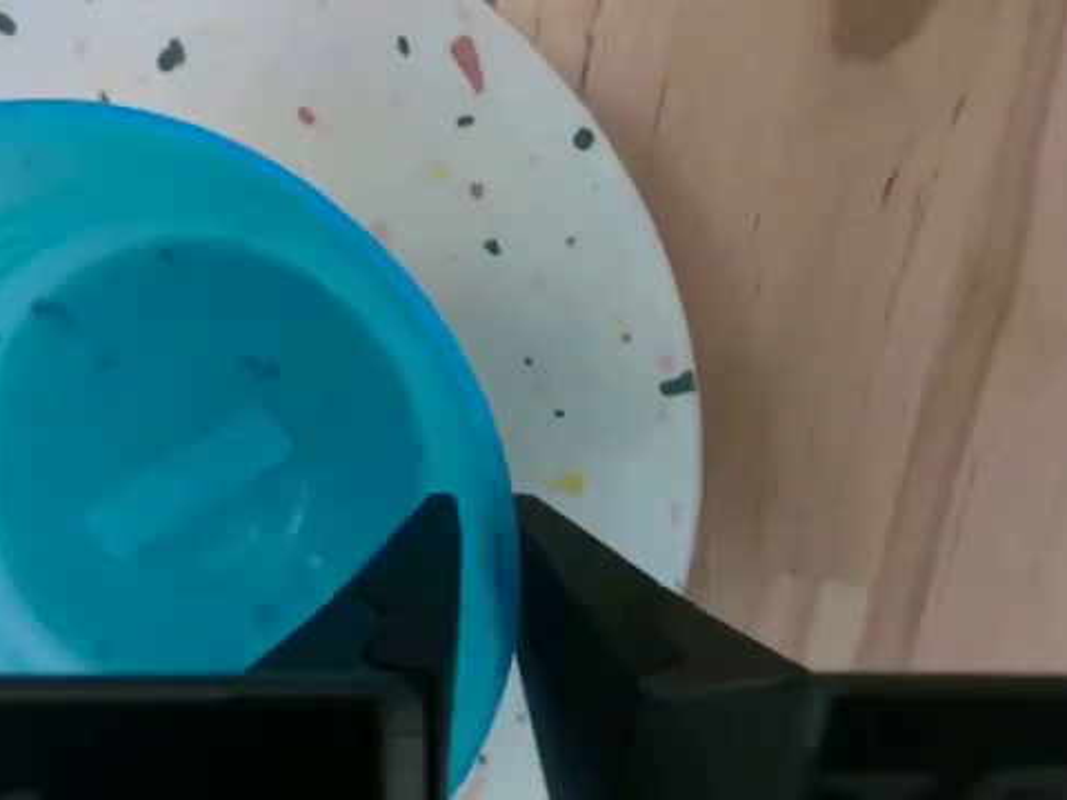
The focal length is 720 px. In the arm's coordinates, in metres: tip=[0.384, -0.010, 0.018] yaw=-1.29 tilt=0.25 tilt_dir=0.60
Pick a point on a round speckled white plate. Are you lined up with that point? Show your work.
Round speckled white plate: pixel (556, 290)
Where the gripper would land: (494, 510)
Error right in the picture ≈ 0.010 m
Error up in the picture ≈ 0.037 m
Picture right, in the arm's axes = (cos(yaw), sin(yaw)) = (cos(-1.29), sin(-1.29)) = (0.277, -0.961)
Picture up, in the arm's axes = (-sin(yaw), cos(yaw)) = (0.961, 0.277)
Move = error right × picture right + error up × picture up = 0.010 × (0.277, -0.961) + 0.037 × (0.961, 0.277) = (0.038, 0.001) m
Goal = tip + move = (0.384, -0.010) + (0.038, 0.001) = (0.422, -0.009) m
Distance to move = √(0.038² + 0.001²) = 0.038 m
Lined up (within 0.02 m)? 0.038 ≥ 0.02, so no
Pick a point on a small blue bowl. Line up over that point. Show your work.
Small blue bowl: pixel (112, 445)
Where the gripper would land: (494, 510)
Error right in the picture ≈ -0.072 m
Error up in the picture ≈ 0.009 m
Picture right, in the arm's axes = (cos(yaw), sin(yaw)) = (cos(-1.29), sin(-1.29)) = (0.277, -0.961)
Picture up, in the arm's axes = (-sin(yaw), cos(yaw)) = (0.961, 0.277)
Move = error right × picture right + error up × picture up = -0.072 × (0.277, -0.961) + 0.009 × (0.961, 0.277) = (-0.011, 0.072) m
Goal = tip + move = (0.384, -0.010) + (-0.011, 0.072) = (0.373, 0.062) m
Distance to move = √((-0.011)² + 0.072²) = 0.073 m
Lined up to begin with (within 0.02 m)? 0.073 ≥ 0.02, so no
